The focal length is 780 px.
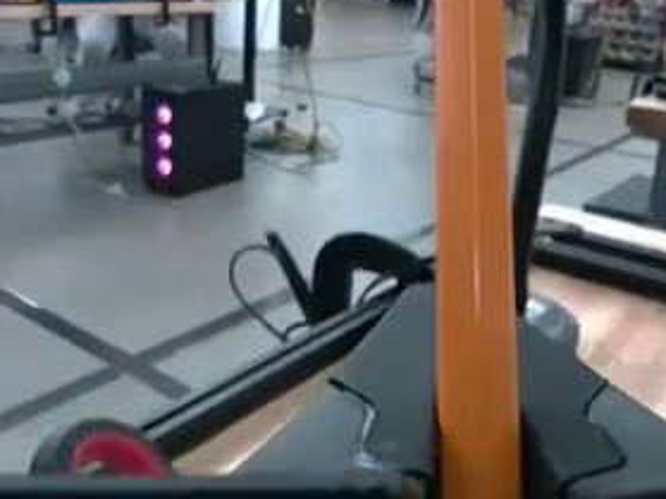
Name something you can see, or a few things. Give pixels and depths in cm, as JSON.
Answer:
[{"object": "orange pencil", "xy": [464, 113], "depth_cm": 8.0}]

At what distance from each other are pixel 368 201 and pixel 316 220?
13.77 inches

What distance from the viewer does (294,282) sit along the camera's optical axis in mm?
635

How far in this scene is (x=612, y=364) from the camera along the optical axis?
0.534m

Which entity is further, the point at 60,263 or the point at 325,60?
the point at 325,60

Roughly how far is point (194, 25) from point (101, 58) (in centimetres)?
47.5

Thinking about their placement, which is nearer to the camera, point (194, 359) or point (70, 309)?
point (194, 359)

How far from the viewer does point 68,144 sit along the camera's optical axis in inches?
171.89

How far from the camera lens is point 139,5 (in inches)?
136.09

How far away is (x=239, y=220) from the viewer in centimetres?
341.7

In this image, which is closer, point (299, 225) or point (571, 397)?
point (571, 397)

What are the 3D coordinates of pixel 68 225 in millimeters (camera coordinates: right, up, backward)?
(-1091, 104, -3281)

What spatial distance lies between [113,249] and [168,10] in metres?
1.219

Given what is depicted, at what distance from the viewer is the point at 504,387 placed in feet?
0.237

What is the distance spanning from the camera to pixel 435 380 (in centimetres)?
7.5

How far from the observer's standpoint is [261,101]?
4.626 m

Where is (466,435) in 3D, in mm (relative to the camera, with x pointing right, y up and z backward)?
(12, -17, -72)

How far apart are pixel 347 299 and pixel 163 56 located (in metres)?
3.572
